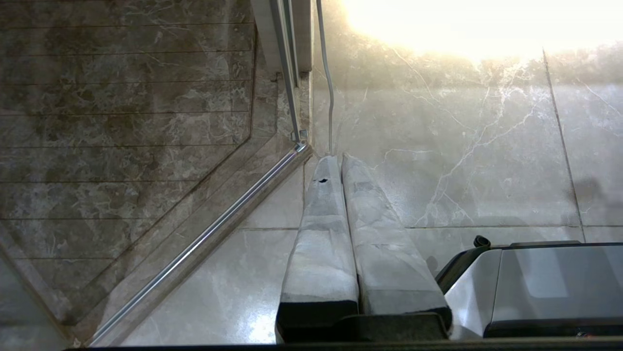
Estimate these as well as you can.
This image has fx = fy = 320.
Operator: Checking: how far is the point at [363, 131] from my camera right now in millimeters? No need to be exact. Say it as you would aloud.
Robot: Seven hundred seventeen millimetres.
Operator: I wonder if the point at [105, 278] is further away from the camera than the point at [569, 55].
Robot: No.
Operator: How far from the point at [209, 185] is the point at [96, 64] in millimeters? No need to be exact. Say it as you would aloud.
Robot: Four hundred twenty-eight millimetres.
